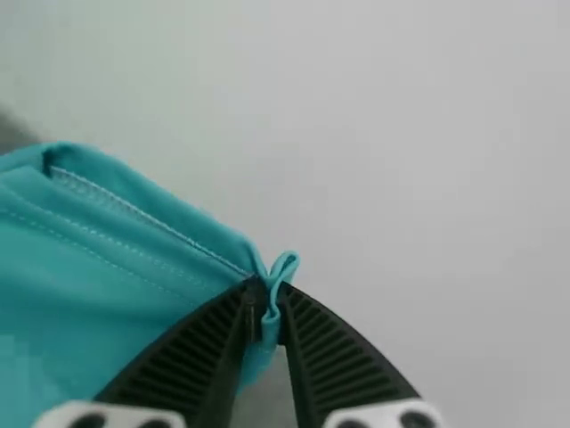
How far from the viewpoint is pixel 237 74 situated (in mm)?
275

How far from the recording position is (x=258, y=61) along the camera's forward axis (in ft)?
0.901

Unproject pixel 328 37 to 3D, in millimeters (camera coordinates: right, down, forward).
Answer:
(32, -118, 276)

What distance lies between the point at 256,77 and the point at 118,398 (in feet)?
0.768

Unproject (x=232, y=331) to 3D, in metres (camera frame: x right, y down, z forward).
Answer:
(-0.013, 0.030, 0.102)

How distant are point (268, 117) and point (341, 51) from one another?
0.066m

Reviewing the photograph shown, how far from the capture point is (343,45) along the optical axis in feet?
0.905

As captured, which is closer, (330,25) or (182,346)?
(182,346)

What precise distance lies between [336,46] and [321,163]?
0.260 feet

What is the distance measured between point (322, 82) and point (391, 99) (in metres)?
0.049

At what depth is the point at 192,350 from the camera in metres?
0.093

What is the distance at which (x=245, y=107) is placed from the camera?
279 mm

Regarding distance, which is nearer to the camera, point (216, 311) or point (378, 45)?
point (216, 311)

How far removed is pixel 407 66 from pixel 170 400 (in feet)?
0.869

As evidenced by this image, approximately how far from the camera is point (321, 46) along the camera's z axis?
275 millimetres

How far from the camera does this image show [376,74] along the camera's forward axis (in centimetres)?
27.6

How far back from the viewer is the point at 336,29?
0.277m

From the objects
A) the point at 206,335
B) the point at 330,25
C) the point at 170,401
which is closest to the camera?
the point at 170,401

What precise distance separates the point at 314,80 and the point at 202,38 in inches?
3.21

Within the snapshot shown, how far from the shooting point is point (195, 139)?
285 millimetres

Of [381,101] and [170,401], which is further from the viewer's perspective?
[381,101]

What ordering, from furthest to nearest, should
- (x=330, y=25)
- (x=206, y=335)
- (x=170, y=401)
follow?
(x=330, y=25) > (x=206, y=335) > (x=170, y=401)

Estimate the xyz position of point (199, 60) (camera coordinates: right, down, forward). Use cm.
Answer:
(-5.6, -10.3, 27.7)
